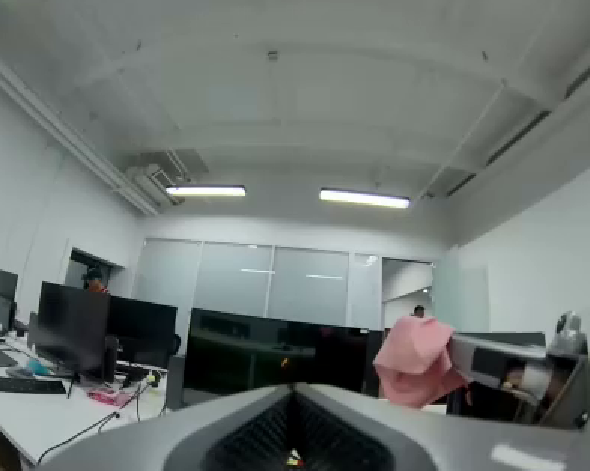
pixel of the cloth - (x=417, y=358)
